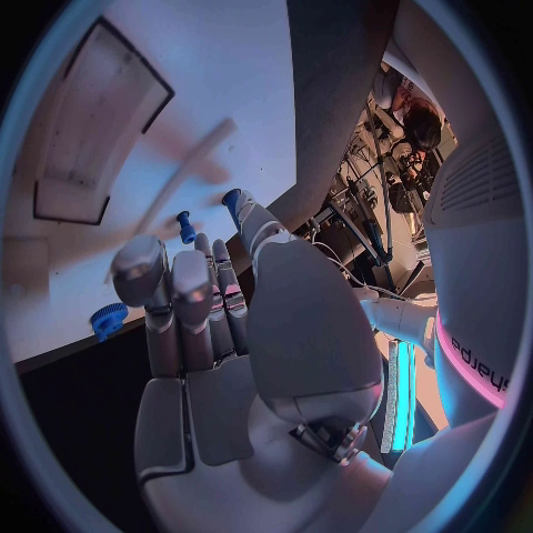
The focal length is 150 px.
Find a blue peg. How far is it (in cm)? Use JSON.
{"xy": [185, 225], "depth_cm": 11.7}
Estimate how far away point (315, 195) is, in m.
0.38
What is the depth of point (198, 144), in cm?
8.0
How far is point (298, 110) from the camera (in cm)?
10.5
